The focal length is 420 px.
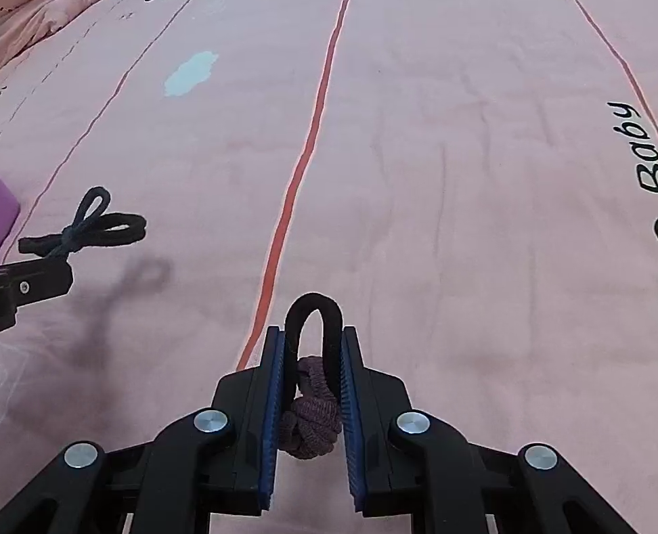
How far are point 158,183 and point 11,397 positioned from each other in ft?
0.60

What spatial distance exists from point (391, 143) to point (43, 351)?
0.26 metres

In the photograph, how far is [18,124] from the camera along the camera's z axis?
0.44 metres

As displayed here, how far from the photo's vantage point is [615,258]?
0.17 meters

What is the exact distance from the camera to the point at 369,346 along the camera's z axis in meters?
0.18

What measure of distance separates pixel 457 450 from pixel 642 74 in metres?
0.33

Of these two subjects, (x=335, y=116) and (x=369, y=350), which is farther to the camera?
(x=335, y=116)

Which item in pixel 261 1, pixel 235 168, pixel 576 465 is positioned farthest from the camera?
pixel 261 1

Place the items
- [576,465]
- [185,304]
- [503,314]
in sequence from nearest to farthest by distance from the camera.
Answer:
[576,465]
[503,314]
[185,304]

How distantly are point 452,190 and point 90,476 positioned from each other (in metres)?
0.20

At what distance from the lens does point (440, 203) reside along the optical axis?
212mm

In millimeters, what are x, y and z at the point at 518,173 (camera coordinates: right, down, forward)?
(105, -50, 210)

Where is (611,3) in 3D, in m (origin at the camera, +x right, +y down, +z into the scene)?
(0.299, -0.266, 0.291)

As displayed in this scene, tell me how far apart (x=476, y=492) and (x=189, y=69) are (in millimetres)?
421

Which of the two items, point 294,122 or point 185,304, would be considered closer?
point 185,304

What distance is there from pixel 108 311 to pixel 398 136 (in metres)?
0.20

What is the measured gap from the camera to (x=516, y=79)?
252 mm

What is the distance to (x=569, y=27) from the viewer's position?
27.7cm

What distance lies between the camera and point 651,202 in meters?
0.18

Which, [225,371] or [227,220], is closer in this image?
[225,371]

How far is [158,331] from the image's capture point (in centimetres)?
20.7

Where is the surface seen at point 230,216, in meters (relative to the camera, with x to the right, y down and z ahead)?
(-0.058, -0.030, 0.240)

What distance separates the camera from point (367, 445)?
74 millimetres
